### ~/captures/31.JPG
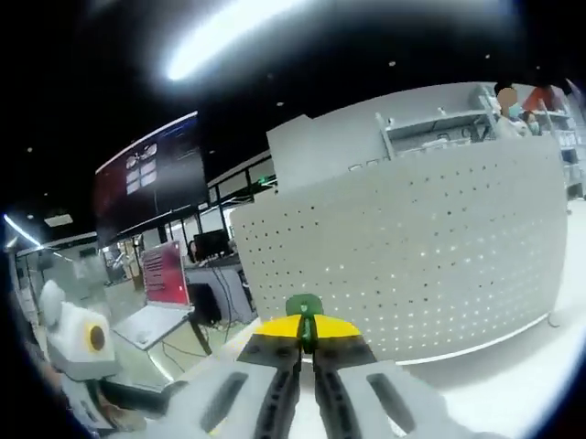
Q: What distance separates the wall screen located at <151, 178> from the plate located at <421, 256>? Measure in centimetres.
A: 75.9 centimetres.
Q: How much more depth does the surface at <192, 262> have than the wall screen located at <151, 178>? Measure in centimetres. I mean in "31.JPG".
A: 233.8 centimetres.
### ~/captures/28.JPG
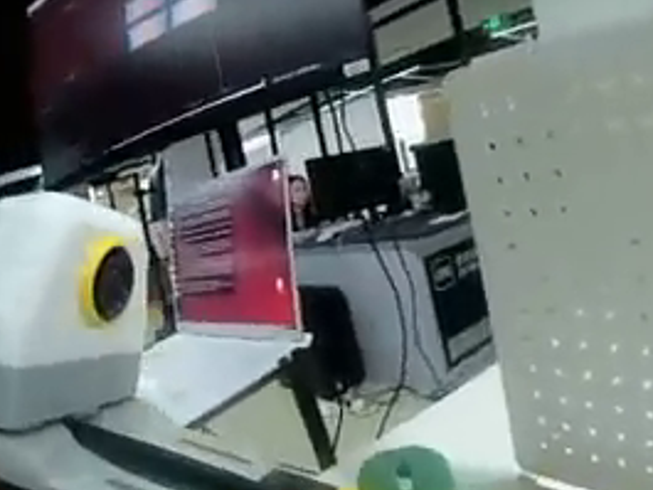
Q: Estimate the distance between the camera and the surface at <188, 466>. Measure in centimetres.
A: 14.0 centimetres.
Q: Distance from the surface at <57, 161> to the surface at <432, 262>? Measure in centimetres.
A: 184.9 centimetres.
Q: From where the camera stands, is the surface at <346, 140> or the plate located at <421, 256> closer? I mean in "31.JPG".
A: The plate located at <421, 256>.
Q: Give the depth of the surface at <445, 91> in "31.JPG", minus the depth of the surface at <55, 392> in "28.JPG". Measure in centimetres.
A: 169.9 centimetres.
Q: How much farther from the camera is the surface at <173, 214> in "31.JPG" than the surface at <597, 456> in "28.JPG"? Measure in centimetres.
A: 15.0 centimetres.
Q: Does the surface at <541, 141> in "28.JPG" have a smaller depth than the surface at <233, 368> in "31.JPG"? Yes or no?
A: No.
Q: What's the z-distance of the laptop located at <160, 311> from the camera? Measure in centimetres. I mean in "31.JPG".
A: 52.5 centimetres.
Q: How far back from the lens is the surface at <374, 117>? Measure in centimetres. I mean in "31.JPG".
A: 237.5 centimetres.
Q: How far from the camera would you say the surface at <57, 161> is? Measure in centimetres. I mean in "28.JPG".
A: 78.4 centimetres.
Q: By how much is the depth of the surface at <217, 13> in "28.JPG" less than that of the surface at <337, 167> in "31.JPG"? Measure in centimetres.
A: 207.2 centimetres.
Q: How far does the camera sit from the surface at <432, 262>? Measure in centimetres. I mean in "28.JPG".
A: 236.1 centimetres.
